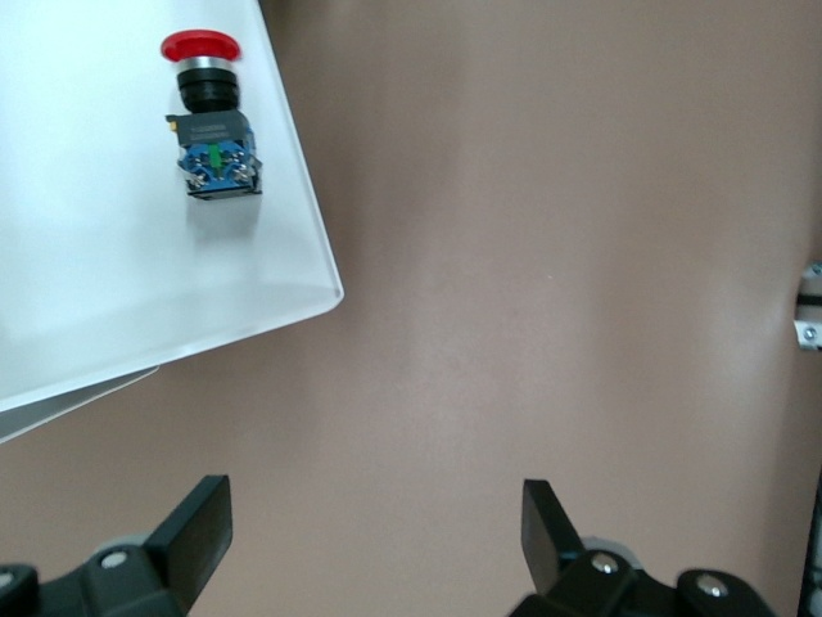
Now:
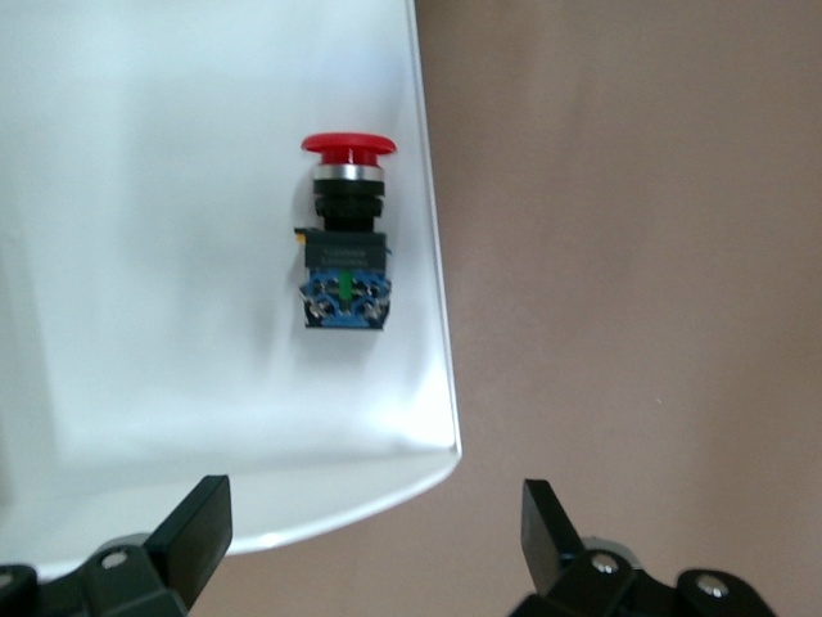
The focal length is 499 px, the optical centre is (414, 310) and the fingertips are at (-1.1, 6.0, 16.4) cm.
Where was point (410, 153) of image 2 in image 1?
[258, 60]
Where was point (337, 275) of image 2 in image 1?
[206, 149]
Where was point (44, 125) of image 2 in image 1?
out of view
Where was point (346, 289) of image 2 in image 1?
[215, 159]
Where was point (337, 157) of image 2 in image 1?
[190, 52]
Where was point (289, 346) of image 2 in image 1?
[187, 230]
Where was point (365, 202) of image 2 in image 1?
[219, 86]
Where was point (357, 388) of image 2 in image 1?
[250, 258]
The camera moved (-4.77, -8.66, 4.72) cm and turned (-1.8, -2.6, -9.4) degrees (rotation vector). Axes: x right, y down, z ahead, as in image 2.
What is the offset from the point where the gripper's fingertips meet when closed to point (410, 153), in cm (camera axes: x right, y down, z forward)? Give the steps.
In image 1: (258, 60)
Lens distortion: small
With the camera's turn undone = (258, 60) rotated by (1.8, 2.6, 9.4) degrees = (324, 23)
Parallax in y = 23 - 153 = -130 px
Pixels from centre = 23 - 310 = -287 px
Depth = (focal length * move down - pixels from centre * move ahead) / parallax = (499 * (-8.66) - (-287) * 4.72) / (-130) = (-4321.34 - (-1354.64)) / (-130) = -2966.7 / (-130) = 22.8 cm
Right of the camera = (x - centre x) * depth / focal length = (410 - 414) * 22.8 / 499 = -0.2 cm
Down from the camera = (y - centre y) * depth / focal length = (153 - 310) * 22.8 / 499 = -7.2 cm
Offset = (right, down, depth) - fingertips = (-0.2, -7.2, 22.8) - (-1.1, 6.0, 16.4) = (0.9, -13.2, 6.4) cm
Would closing now pinch that exact spot? no
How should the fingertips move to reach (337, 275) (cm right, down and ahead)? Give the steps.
In image 1: (206, 149)
Lens distortion: small
With the camera's turn undone = (206, 149) rotated by (1.8, 2.6, 9.4) degrees = (260, 104)
Parallax in y = 104 - 275 = -171 px
Pixels from centre = 104 - 310 = -206 px
Depth = (focal length * move down - pixels from centre * move ahead) / parallax = (499 * (-8.66) - (-206) * 4.72) / (-171) = (-4321.34 - (-972.32)) / (-171) = -3349.02 / (-171) = 19.6 cm
Right of the camera = (x - centre x) * depth / focal length = (337 - 414) * 19.6 / 499 = -3.0 cm
Down from the camera = (y - centre y) * depth / focal length = (275 - 310) * 19.6 / 499 = -1.4 cm
Offset = (right, down, depth) - fingertips = (-3.0, -1.4, 19.6) - (-1.1, 6.0, 16.4) = (-1.9, -7.4, 3.2) cm
Would closing now pinch that exact spot? no
